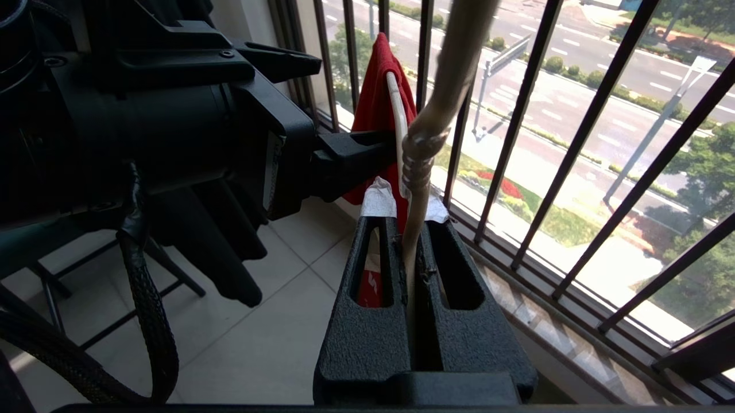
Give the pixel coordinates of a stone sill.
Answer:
(574, 339)

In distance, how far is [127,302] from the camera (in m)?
1.335
